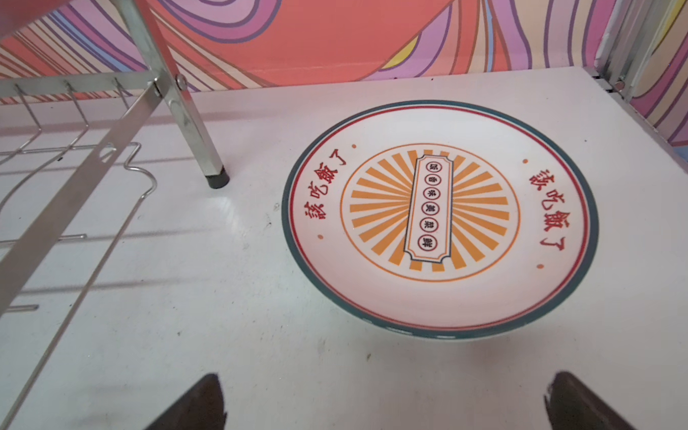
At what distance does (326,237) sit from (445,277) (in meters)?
0.078

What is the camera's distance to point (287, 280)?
219 millimetres

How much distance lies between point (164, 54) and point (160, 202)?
0.109 m

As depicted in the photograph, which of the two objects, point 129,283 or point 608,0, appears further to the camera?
point 608,0

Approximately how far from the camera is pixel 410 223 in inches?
9.01

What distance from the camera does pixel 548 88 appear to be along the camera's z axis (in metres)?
0.324

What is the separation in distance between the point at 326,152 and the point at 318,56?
0.185 metres

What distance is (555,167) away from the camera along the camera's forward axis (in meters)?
0.226

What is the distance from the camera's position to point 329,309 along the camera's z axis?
20.3 centimetres

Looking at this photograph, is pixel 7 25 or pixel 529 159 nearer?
pixel 7 25

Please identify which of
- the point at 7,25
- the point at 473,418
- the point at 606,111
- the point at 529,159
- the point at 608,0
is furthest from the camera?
the point at 608,0

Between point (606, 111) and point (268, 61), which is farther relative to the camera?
point (268, 61)

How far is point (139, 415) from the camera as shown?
0.181 meters

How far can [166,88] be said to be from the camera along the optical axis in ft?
0.745

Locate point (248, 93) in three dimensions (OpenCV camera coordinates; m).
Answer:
(-0.102, -0.125, 0.380)

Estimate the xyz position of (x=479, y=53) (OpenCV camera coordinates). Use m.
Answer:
(0.161, -0.180, 0.381)

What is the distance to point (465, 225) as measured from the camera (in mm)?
221

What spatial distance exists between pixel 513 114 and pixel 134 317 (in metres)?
0.325

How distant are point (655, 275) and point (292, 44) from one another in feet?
1.264

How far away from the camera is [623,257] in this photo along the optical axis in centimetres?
19.5

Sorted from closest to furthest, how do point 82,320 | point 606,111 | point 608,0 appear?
1. point 82,320
2. point 606,111
3. point 608,0

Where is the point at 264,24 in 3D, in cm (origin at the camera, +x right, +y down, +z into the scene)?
(-8.5, -19.8, 38.0)

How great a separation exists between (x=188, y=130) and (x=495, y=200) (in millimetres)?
219
